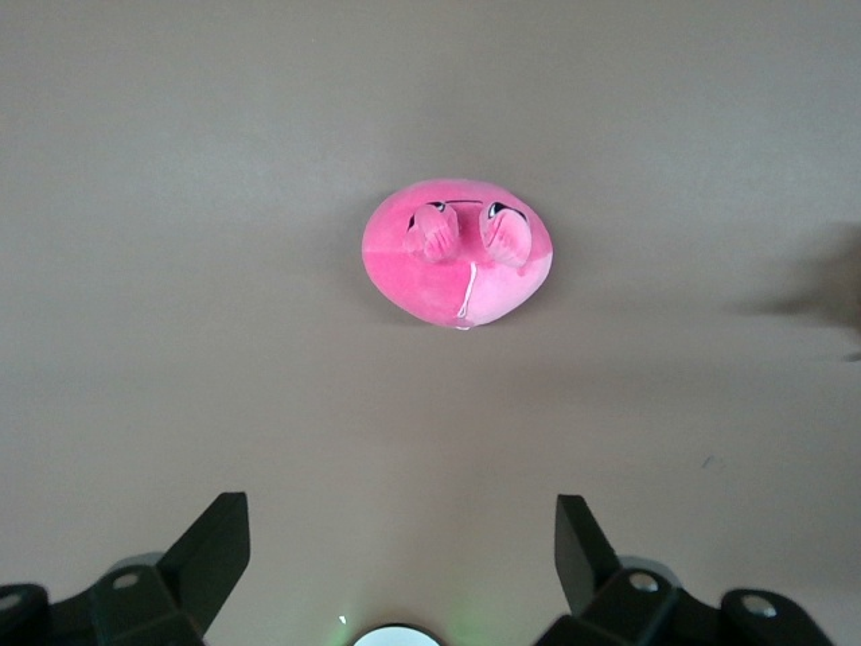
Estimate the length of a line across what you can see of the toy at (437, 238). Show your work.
Real size ~ 17.3 cm
Endpoints: (382, 202), (527, 298)
Apparent size = sqrt((527 - 382)**2 + (298 - 202)**2) = 174 px
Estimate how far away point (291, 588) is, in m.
0.692
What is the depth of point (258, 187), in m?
0.593
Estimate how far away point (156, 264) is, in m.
0.614
